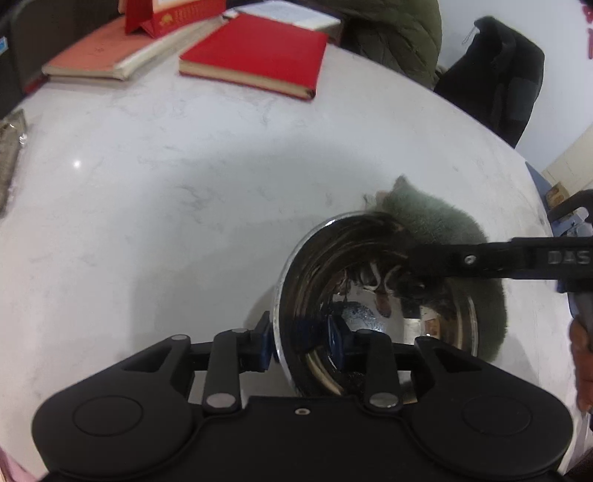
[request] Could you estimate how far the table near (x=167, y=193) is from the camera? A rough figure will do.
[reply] Approx. 0.19 metres
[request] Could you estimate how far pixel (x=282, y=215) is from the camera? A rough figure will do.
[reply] Approx. 0.22 metres
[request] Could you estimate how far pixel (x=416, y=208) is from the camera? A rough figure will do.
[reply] Approx. 0.15 metres
